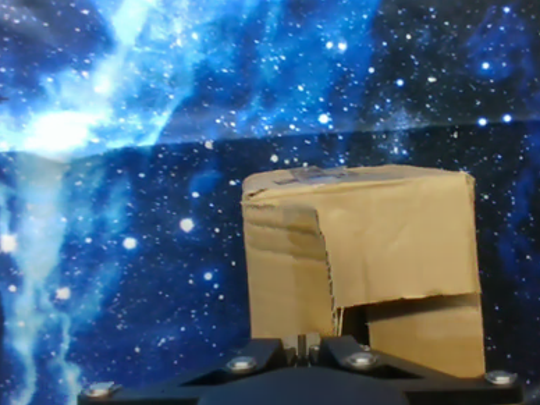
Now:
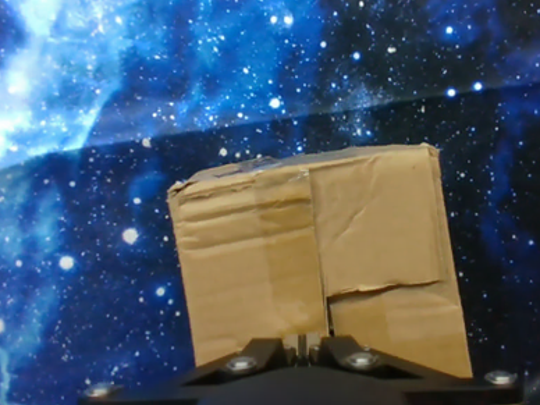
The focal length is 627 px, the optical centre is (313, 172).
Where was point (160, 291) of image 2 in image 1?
[208, 276]
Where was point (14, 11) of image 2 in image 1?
[106, 21]
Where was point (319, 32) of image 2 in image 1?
[368, 59]
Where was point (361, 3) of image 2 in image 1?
[408, 36]
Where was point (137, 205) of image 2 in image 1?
[195, 198]
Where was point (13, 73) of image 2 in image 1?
[99, 74]
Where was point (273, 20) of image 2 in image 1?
[329, 45]
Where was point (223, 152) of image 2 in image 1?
[274, 158]
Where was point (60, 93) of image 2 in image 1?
[139, 96]
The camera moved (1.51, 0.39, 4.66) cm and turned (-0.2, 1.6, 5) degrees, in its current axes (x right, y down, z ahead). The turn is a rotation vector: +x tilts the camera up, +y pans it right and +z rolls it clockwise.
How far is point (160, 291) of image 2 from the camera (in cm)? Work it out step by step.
In image 1: (208, 276)
Lens distortion: small
Corrected for the turn = (208, 276) rotated by (0.2, -1.6, -5) degrees = (199, 284)
Disparity in x = 199 - 160 = 39 px
Pixels from centre = 199 - 313 = -114 px
Depth = (focal length * move right - pixels from centre * move ahead) / disparity = (627 * 1.51 - (-114) * 4.66) / 39 = (946.77 - (-531.24)) / 39 = 1478.01 / 39 = 37.9 cm
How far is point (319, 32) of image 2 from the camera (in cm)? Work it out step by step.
In image 1: (368, 59)
Lens distortion: small
Corrected for the turn = (368, 59) rotated by (0.2, -1.6, -5) degrees = (340, 53)
Disparity in x = 340 - 319 = 21 px
Pixels from centre = 340 - 313 = 27 px
Depth = (focal length * move right - pixels from centre * move ahead) / disparity = (627 * 1.51 - 27 * 4.66) / 21 = (946.77 - 125.82) / 21 = 820.95 / 21 = 39.1 cm
